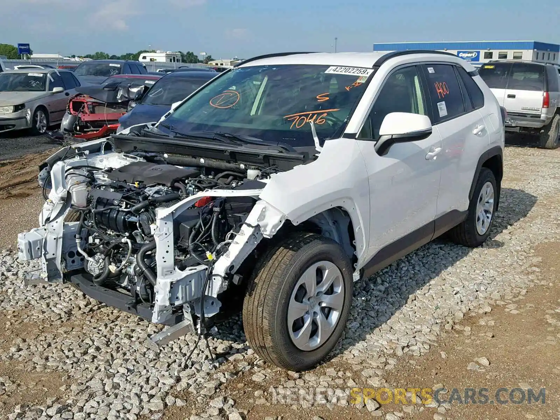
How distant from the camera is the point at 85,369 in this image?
3.40m

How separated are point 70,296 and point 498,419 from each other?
10.8 feet

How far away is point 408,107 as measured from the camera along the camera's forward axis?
166 inches

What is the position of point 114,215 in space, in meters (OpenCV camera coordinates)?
(-1.04, 0.04, 3.37)

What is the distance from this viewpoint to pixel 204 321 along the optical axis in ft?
10.1

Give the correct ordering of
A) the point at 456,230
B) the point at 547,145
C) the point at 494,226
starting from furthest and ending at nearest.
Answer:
the point at 547,145 > the point at 494,226 > the point at 456,230

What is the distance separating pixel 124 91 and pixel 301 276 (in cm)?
539

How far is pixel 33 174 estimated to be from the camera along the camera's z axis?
891 cm

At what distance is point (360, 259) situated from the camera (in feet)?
12.2

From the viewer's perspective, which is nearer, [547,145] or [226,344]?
[226,344]

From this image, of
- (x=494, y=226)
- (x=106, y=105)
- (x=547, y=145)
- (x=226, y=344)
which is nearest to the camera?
(x=226, y=344)

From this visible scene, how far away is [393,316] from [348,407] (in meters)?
1.24

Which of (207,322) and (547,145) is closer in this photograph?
(207,322)

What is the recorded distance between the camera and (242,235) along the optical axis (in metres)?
2.99

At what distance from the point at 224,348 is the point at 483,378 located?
66.9 inches

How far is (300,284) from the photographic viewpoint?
321cm

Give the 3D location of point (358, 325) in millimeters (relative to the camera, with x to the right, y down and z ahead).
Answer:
(587, 869, 3996)

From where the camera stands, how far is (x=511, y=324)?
4113 millimetres

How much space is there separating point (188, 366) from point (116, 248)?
2.99ft

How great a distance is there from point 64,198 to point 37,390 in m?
1.38

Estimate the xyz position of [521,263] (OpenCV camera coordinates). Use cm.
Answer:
(244, 54, 538)

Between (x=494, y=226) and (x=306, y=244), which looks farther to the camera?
(x=494, y=226)

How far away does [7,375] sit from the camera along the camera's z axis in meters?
3.33
